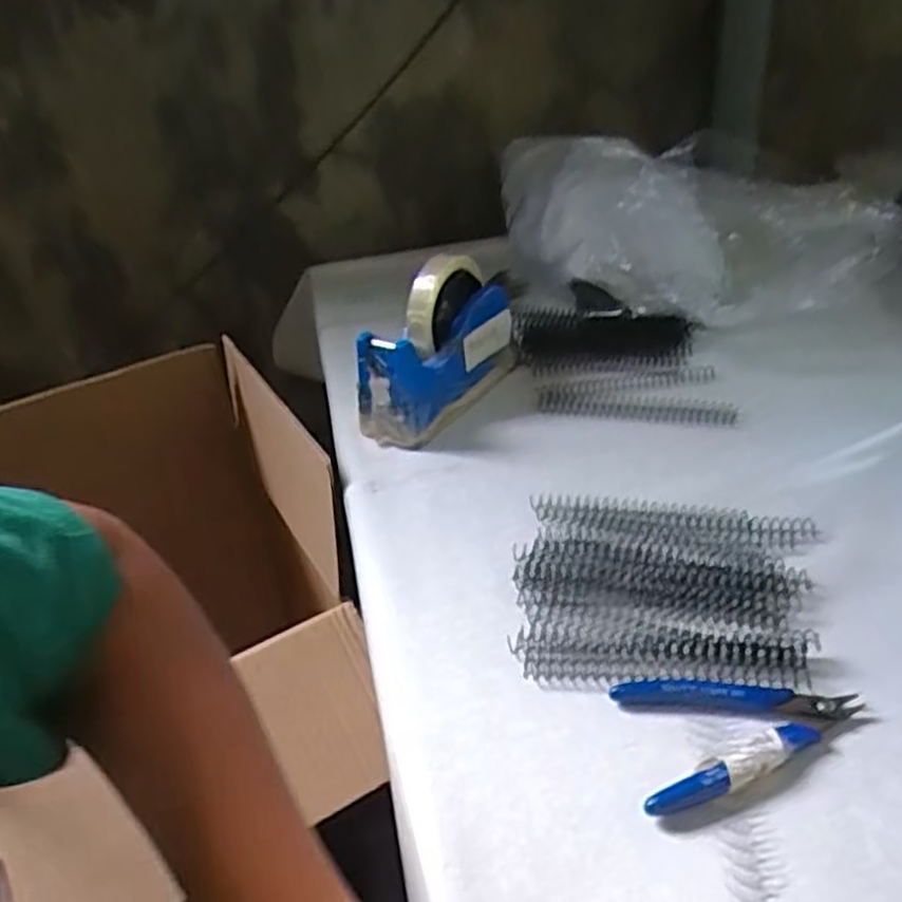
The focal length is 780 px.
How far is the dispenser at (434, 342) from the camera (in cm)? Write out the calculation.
Edges: (360, 429), (504, 285)
True size across the view ≈ 16.6 cm
Size in the image = √((504 − 360)² + (429 − 285)²) = 204 px
Depth = focal length × true size / size in the image = 780 × 16.6 / 204 = 63.5 cm
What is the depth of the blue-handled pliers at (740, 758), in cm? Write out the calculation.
Edges: (609, 689), (863, 707)
True size across the view ≈ 12.5 cm
Size in the image = √((863 − 609)² + (707 − 689)²) = 255 px
Depth = focal length × true size / size in the image = 780 × 12.5 / 255 = 38.2 cm
